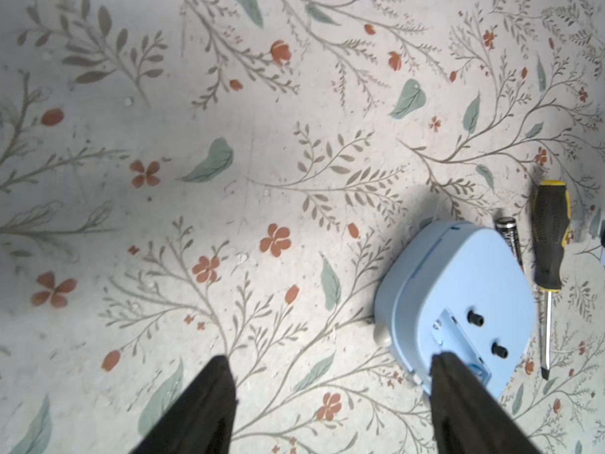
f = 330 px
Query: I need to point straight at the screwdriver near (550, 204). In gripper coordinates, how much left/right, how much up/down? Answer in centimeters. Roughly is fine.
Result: 17 cm right and 4 cm down.
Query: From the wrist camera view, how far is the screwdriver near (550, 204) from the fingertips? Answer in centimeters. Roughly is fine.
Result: Approximately 23 cm.
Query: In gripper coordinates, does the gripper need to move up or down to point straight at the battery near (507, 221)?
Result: Down.
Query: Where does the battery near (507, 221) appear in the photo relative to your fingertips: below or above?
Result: Above.
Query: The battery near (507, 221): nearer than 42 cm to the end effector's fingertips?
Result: Yes.
